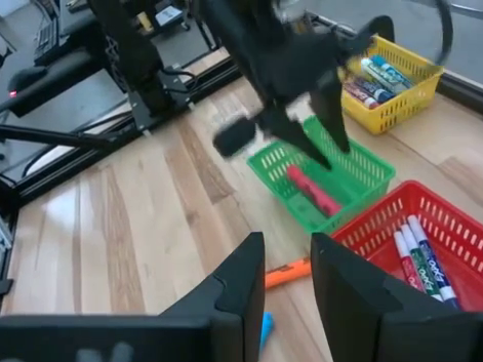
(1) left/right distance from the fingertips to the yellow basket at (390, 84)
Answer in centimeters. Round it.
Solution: Right: 18 centimeters
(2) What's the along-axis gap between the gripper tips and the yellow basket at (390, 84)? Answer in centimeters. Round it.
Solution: 39 centimeters
